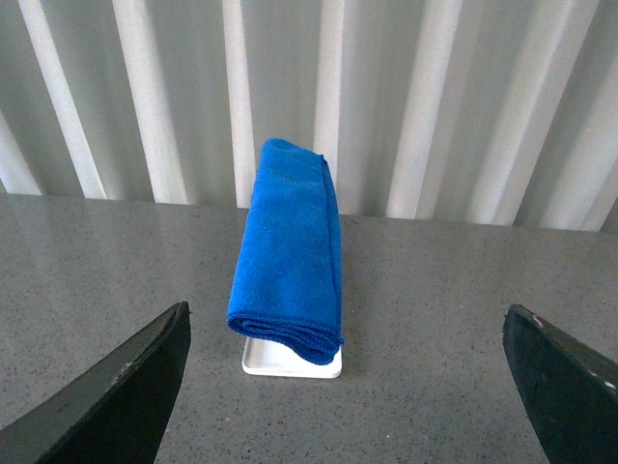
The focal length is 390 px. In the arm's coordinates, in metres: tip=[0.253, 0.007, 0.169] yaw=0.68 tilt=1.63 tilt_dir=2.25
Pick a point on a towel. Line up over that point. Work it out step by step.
Towel: pixel (288, 251)
Going straight down, the gripper lands: below the picture
Error right in the picture ≈ -0.023 m
Error up in the picture ≈ 0.227 m
Picture right, in the arm's axes = (cos(yaw), sin(yaw)) = (cos(0.68), sin(0.68)) = (0.778, 0.629)
Picture up, in the arm's axes = (-sin(yaw), cos(yaw)) = (-0.629, 0.778)
Move = error right · picture right + error up · picture up = -0.023 · (0.778, 0.629) + 0.227 · (-0.629, 0.778) = (-0.161, 0.162) m
New position = tip + move = (0.253, 0.007) + (-0.161, 0.162) = (0.092, 0.169) m
Distance to move = √((-0.161)² + 0.162²) = 0.228 m
Lined up to begin with (within 0.02 m)? 0.228 ≥ 0.02, so no
